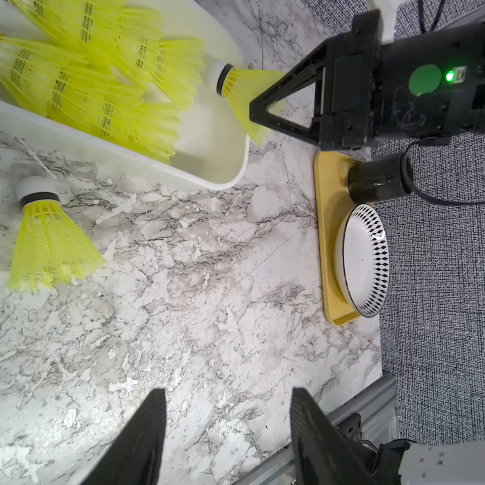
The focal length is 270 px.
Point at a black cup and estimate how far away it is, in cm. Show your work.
Location: (376, 180)
Endpoints: (373, 160), (382, 200)
Size in the image = sqrt((382 - 373)**2 + (200 - 160)**2) = 41 px
True size ~ 7.6 cm
Depth = focal length * true size / size in the image = 270 * 7.6 / 41 = 50.0 cm
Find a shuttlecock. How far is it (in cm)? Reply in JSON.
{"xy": [58, 256], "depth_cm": 19.7}
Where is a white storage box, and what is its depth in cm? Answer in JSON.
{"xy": [209, 162], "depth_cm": 32.3}
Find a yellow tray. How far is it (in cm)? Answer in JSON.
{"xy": [333, 165], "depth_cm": 52.6}
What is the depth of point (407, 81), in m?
0.15
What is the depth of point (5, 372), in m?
0.20
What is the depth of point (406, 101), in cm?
15.5
